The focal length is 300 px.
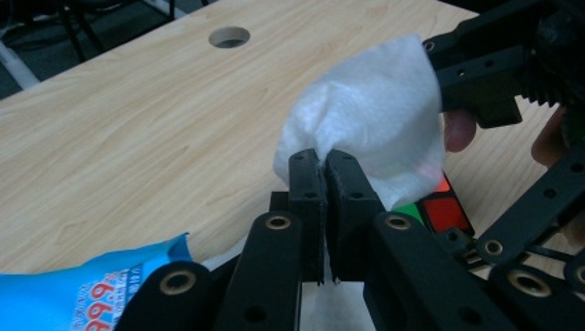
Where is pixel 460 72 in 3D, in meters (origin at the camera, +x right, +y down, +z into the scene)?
(0.071, -0.039, 0.126)

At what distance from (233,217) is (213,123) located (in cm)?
10.0

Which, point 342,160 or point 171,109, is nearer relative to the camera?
point 342,160

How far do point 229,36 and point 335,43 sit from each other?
13.5 centimetres

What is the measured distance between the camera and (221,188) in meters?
0.229

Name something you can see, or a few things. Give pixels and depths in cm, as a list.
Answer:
- cube (446, 207): 11.6 cm

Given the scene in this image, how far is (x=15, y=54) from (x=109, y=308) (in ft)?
5.926

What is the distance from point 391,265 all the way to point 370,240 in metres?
0.011

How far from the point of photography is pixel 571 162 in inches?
3.56

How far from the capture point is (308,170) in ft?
0.298

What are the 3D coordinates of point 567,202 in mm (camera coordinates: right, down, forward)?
(81, 11, 88)

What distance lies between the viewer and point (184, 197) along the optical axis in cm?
22.5

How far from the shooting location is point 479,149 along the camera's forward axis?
0.249m

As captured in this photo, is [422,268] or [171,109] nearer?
[422,268]

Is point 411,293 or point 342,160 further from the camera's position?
point 342,160

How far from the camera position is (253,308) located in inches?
1.91

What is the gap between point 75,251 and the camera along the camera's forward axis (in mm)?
200

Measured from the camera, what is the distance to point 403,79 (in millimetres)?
104
